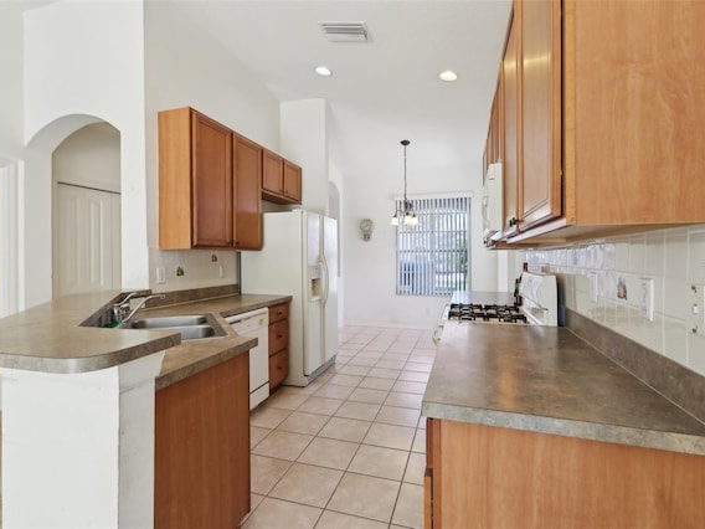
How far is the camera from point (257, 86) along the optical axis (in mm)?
4111

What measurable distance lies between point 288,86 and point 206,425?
375cm

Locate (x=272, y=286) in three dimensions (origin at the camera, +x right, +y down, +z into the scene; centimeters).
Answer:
(-81, 22, 384)

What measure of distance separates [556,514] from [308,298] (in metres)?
3.02

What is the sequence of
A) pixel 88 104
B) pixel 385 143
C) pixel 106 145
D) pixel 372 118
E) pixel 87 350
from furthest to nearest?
1. pixel 385 143
2. pixel 372 118
3. pixel 106 145
4. pixel 88 104
5. pixel 87 350

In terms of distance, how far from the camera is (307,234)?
146 inches

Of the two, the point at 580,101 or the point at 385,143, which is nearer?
the point at 580,101

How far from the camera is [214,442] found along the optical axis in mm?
1464

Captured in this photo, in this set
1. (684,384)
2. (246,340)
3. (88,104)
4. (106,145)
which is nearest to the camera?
(684,384)

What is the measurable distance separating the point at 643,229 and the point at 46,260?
3864mm

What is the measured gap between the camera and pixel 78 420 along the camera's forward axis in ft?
2.61

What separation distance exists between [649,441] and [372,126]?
4747 mm

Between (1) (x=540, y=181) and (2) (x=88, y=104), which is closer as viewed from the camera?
(1) (x=540, y=181)

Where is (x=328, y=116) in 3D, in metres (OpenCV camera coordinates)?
(-0.30, -1.80, 4.61)

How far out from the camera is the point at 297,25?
9.87 ft

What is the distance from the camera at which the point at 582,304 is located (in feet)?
5.60

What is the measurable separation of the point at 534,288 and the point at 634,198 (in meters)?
1.47

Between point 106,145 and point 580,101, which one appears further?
point 106,145

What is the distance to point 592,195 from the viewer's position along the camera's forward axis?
32.6 inches

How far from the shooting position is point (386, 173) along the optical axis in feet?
23.0

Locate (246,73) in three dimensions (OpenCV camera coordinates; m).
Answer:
(-1.09, -1.96, 3.89)

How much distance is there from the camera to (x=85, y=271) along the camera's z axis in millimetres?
3665

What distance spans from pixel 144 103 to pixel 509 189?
99.3 inches
